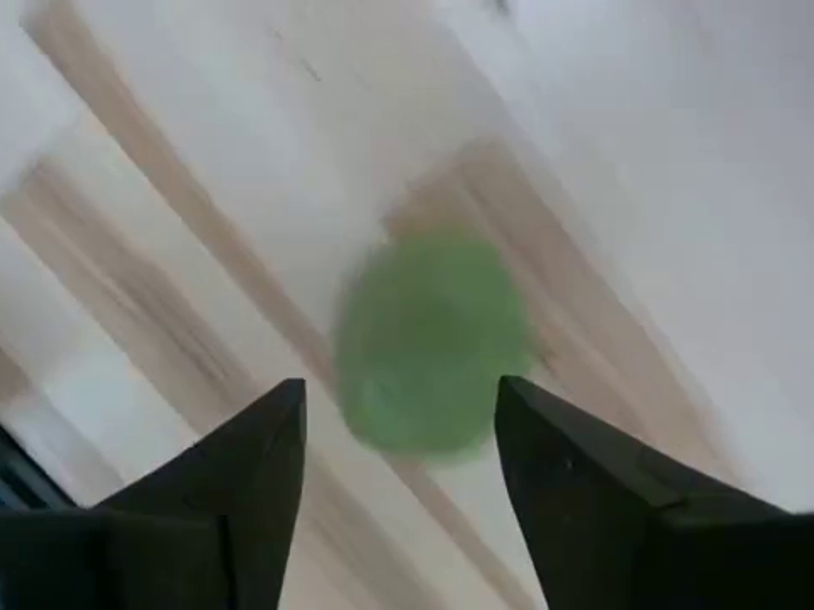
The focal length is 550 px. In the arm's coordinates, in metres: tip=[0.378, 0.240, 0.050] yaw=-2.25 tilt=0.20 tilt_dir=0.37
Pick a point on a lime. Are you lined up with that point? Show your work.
Lime: pixel (431, 346)
Spot straight below the gripper: (421, 324)
Offset right in the image ≈ 0.003 m
Offset up in the image ≈ -0.007 m
Image right, in the arm's axes = (cos(yaw), sin(yaw)) = (cos(-2.25), sin(-2.25)) = (-0.628, -0.778)
Image up, in the arm's axes = (-sin(yaw), cos(yaw)) = (0.778, -0.628)
Move = offset right × image right + offset up × image up = 0.003 × (-0.628, -0.778) + (-0.007) × (0.778, -0.628) = (-0.007, 0.002) m
Target = tip + move = (0.378, 0.240) + (-0.007, 0.002) = (0.371, 0.242) m
Distance to move = √((-0.007)² + 0.002²) = 0.007 m
Lined up (within 0.02 m)? 0.007 < 0.02, so yes
